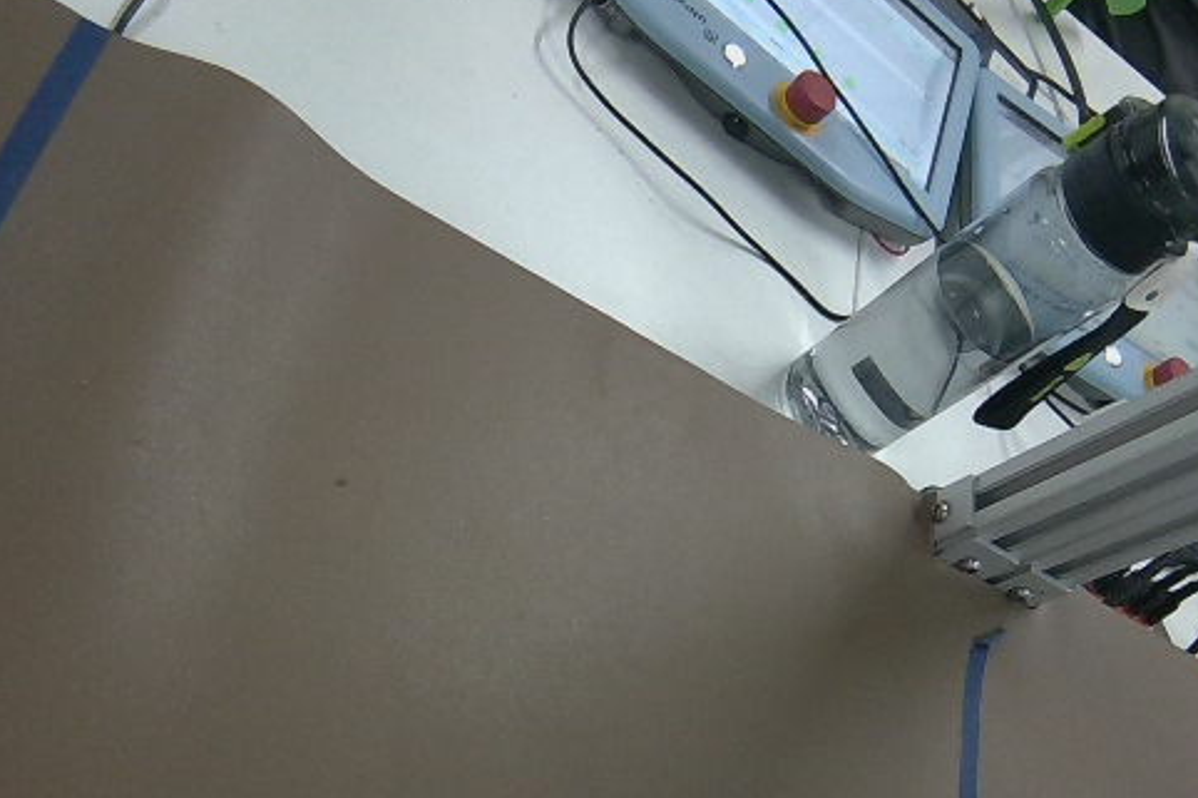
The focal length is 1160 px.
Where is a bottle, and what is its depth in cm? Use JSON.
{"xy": [1045, 262], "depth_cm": 51.7}
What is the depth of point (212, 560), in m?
0.33
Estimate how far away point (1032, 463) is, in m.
0.46
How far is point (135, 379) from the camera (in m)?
0.33
